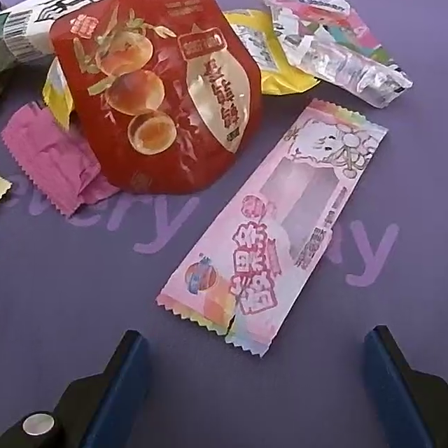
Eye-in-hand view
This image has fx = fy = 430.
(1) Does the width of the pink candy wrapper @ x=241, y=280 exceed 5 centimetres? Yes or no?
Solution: No.
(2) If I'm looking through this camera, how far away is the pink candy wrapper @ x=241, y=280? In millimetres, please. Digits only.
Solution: 135
